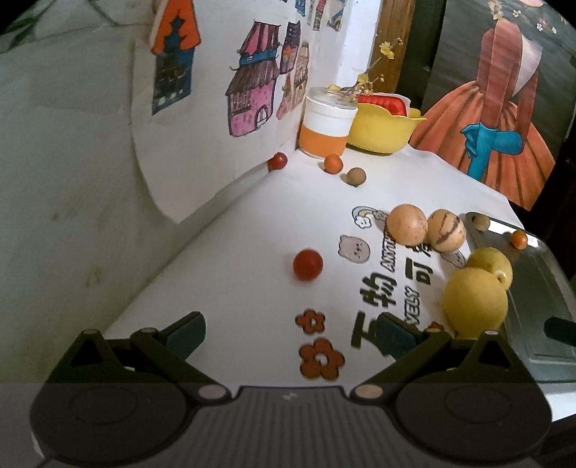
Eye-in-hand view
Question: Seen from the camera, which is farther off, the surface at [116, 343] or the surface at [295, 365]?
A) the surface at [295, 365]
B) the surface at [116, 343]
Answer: A)

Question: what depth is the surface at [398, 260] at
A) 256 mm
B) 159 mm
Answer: A)

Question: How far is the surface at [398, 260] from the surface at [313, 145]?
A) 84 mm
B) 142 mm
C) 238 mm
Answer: C)

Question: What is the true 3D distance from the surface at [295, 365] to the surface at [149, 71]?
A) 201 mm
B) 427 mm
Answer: A)

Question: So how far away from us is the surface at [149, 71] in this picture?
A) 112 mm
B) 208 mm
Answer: A)

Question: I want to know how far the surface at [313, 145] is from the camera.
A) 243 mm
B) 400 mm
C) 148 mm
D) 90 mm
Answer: B)

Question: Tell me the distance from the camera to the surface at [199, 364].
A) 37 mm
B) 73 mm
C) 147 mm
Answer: C)

